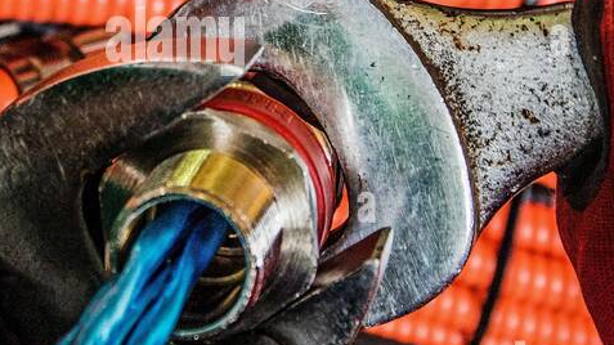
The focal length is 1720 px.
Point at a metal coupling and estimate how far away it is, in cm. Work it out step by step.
Position in the image: (243, 192)
Opposite edges: (227, 89), (241, 330)
Apparent size = sqrt((241 - 227)^2 + (330 - 89)^2) = 241 px
Actual size: about 5.6 cm
Depth = focal length * actual size / apparent size = 1720 * 5.6 / 241 = 40.0 cm
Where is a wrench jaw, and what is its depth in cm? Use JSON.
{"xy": [157, 111], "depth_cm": 40.8}
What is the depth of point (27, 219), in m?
0.432
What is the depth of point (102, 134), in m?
0.411
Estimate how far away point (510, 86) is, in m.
0.468
